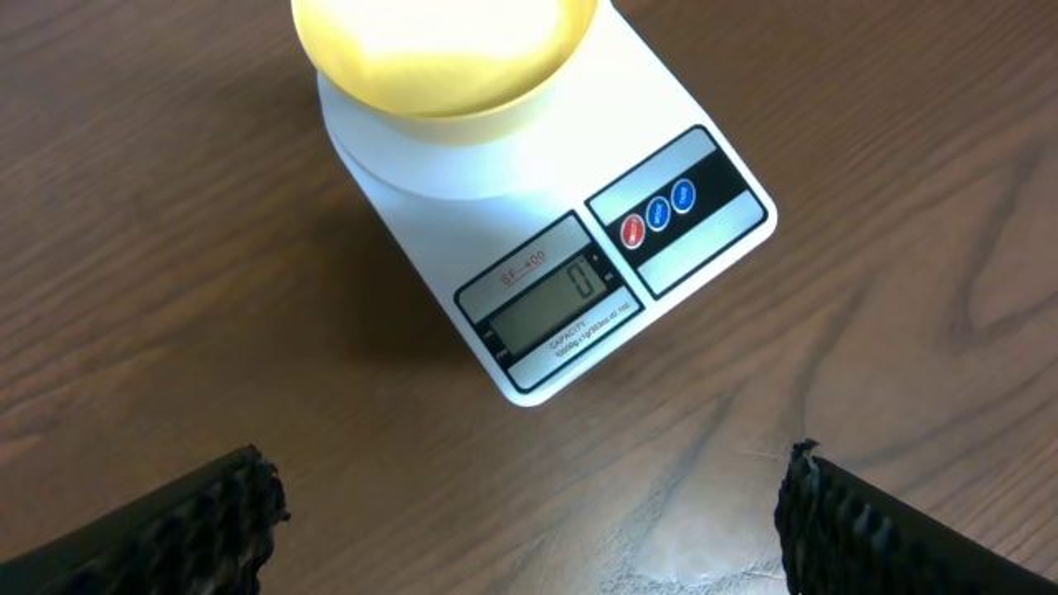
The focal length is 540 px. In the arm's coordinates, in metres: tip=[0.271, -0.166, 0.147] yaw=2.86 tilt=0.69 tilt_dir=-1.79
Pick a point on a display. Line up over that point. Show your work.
Display: pixel (571, 290)
Going straight down, the gripper lands at: (547, 450)
Error right in the picture ~ 0.011 m
Error up in the picture ~ 0.070 m
Picture right, in the arm's axes = (cos(yaw), sin(yaw)) = (cos(2.86), sin(2.86)) = (-0.961, 0.278)
Picture up, in the arm's axes = (-sin(yaw), cos(yaw)) = (-0.278, -0.961)
Move = error right * picture right + error up * picture up = 0.011 * (-0.961, 0.278) + 0.070 * (-0.278, -0.961) = (-0.030, -0.064) m
Target = tip + move = (0.271, -0.166) + (-0.030, -0.064) = (0.241, -0.230) m
Distance to move = sqrt((-0.030)**2 + (-0.064)**2) = 0.071 m
Lined up before moving (within 0.02 m)? 0.071 >= 0.02, so no
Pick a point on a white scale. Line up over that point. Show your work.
White scale: pixel (567, 223)
Going straight down, the gripper lands at: (547, 450)
Error right in the picture ~ 0.009 m
Error up in the picture ~ 0.099 m
Picture right, in the arm's axes = (cos(yaw), sin(yaw)) = (cos(2.86), sin(2.86)) = (-0.961, 0.278)
Picture up, in the arm's axes = (-sin(yaw), cos(yaw)) = (-0.278, -0.961)
Move = error right * picture right + error up * picture up = 0.009 * (-0.961, 0.278) + 0.099 * (-0.278, -0.961) = (-0.036, -0.093) m
Target = tip + move = (0.271, -0.166) + (-0.036, -0.093) = (0.235, -0.259) m
Distance to move = sqrt((-0.036)**2 + (-0.093)**2) = 0.100 m
Lined up before moving (within 0.02 m)? 0.100 >= 0.02, so no
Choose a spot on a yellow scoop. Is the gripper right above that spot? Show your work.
Yellow scoop: pixel (442, 60)
Going straight down, the gripper lands at: (547, 450)
Error right in the picture ~ -0.046 m
Error up in the picture ~ 0.168 m
Picture right, in the arm's axes = (cos(yaw), sin(yaw)) = (cos(2.86), sin(2.86)) = (-0.961, 0.278)
Picture up, in the arm's axes = (-sin(yaw), cos(yaw)) = (-0.278, -0.961)
Move = error right * picture right + error up * picture up = -0.046 * (-0.961, 0.278) + 0.168 * (-0.278, -0.961) = (-0.002, -0.174) m
Target = tip + move = (0.271, -0.166) + (-0.002, -0.174) = (0.269, -0.340) m
Distance to move = sqrt((-0.002)**2 + (-0.174)**2) = 0.174 m
Lined up (within 0.02 m)? 0.174 >= 0.02, so no
